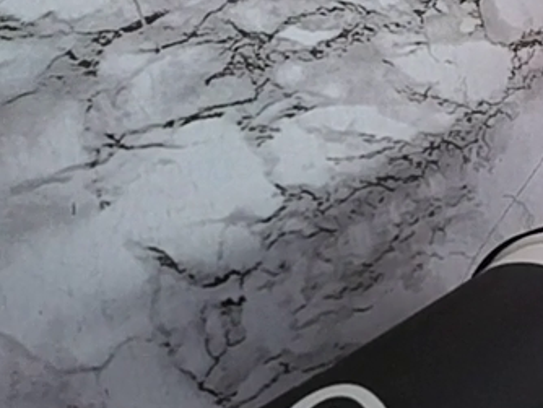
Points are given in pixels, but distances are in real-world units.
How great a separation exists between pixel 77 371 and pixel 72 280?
2.0 cm

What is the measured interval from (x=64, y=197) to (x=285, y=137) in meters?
0.063

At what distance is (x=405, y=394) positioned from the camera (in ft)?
0.321

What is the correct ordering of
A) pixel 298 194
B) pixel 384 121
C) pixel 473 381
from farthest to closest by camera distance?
pixel 384 121, pixel 298 194, pixel 473 381

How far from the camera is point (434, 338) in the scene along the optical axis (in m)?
0.110

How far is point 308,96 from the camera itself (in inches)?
6.24

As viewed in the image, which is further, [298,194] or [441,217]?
[441,217]

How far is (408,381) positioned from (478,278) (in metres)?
0.043

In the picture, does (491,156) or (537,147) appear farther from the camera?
(537,147)

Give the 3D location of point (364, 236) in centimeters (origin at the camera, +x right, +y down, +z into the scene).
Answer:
(2.8, 1.0, 16.4)

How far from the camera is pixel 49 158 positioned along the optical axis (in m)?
0.118

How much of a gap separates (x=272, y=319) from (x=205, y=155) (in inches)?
1.83

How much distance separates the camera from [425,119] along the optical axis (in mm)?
185

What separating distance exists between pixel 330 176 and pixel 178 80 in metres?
0.053

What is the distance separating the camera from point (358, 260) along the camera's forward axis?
0.533 feet

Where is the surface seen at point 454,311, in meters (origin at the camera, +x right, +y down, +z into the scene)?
(0.042, 0.024, 0.119)

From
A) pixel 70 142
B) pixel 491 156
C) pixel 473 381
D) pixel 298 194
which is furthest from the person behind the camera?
pixel 491 156

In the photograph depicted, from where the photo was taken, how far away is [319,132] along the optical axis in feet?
0.523

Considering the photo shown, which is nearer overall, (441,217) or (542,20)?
(441,217)

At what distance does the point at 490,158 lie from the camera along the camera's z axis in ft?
0.671

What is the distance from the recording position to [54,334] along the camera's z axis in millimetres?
114

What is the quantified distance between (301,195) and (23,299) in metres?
0.079

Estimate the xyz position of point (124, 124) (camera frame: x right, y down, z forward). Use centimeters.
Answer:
(-3.5, -1.9, 12.9)
